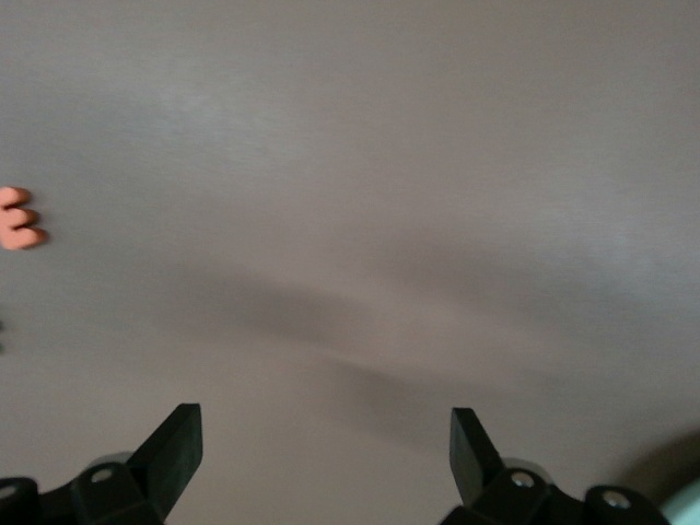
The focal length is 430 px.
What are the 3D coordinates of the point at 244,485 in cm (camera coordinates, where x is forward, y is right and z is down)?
(25.5, -6.6, 13.2)

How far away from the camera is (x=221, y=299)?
0.237m

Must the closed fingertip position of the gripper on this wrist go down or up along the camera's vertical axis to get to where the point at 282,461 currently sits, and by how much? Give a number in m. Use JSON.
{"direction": "down", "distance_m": 0.053}

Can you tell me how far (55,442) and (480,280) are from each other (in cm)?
27.2

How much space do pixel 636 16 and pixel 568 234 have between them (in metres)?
0.108

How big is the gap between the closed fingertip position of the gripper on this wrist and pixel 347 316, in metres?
0.079

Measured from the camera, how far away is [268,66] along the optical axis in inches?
8.50

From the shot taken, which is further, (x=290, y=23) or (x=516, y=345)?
(x=516, y=345)

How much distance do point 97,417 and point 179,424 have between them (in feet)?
0.525

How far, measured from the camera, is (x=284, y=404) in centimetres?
24.5

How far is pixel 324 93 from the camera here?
21.7 centimetres

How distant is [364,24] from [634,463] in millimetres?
282

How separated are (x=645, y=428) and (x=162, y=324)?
280 millimetres

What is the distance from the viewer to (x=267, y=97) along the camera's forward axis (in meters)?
0.219

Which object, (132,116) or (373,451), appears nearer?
(132,116)

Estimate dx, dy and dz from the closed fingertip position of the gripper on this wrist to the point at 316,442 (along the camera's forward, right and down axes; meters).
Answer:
(0.084, -0.011, 0.041)

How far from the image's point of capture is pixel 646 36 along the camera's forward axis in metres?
0.205

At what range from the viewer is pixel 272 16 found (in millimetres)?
212

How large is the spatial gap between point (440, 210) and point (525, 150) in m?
0.053

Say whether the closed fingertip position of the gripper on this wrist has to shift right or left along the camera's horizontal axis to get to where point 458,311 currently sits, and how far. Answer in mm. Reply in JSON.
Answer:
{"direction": "right", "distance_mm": 68}

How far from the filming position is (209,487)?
257 millimetres

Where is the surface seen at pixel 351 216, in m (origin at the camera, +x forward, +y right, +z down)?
(0.226, -0.001, -0.027)

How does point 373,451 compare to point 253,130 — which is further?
point 373,451

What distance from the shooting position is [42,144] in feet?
0.750

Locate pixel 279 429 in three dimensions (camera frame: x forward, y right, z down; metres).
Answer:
(0.248, -0.043, 0.095)
